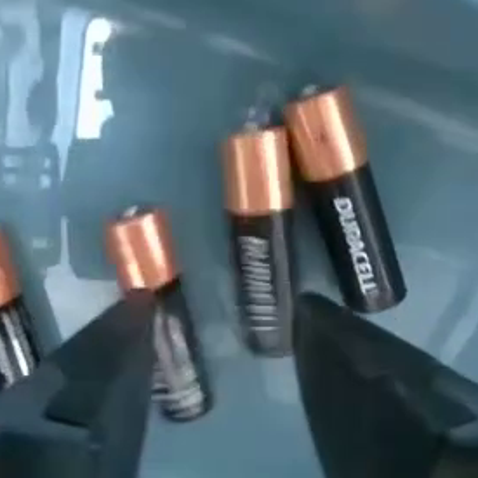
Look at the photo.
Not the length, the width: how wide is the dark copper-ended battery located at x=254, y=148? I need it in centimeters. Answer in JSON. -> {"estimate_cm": 1.1}
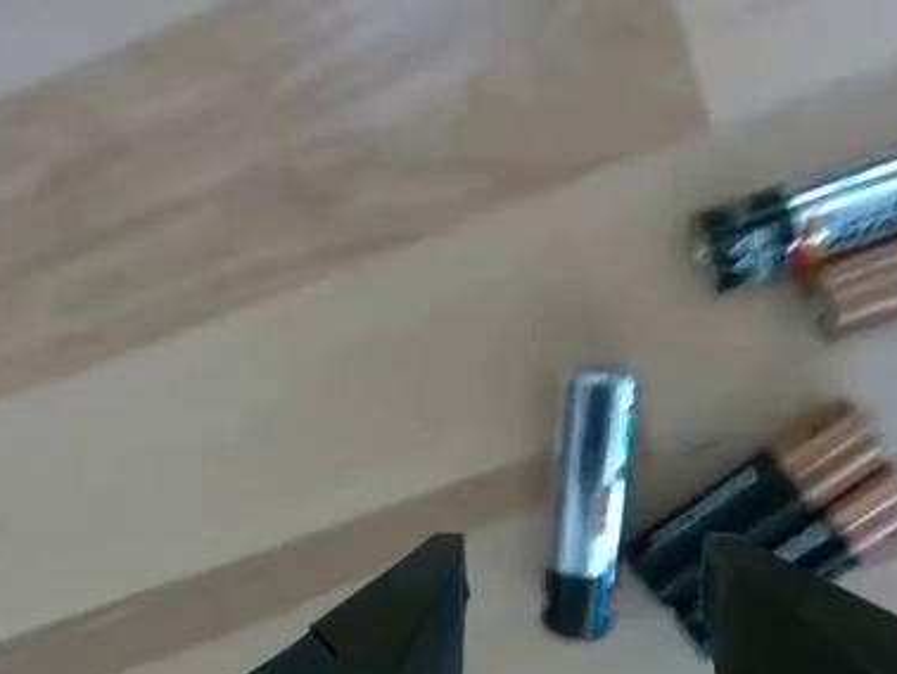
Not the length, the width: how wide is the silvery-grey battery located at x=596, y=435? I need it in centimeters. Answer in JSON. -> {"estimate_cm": 1.3}
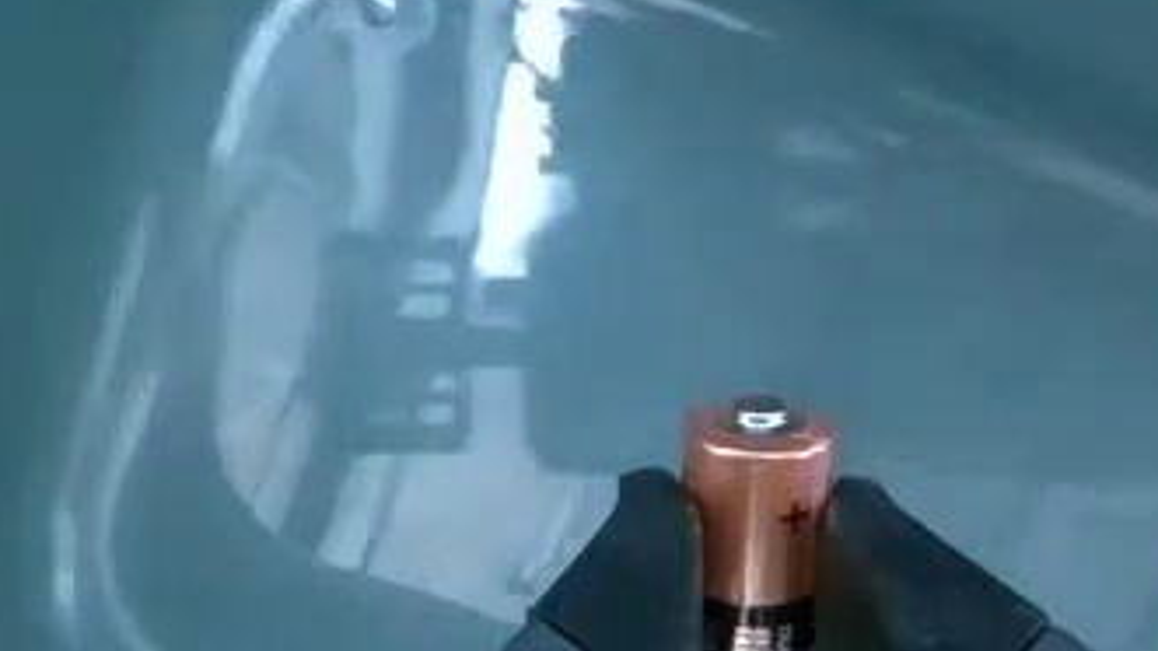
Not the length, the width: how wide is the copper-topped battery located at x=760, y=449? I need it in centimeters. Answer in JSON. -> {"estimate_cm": 1.1}
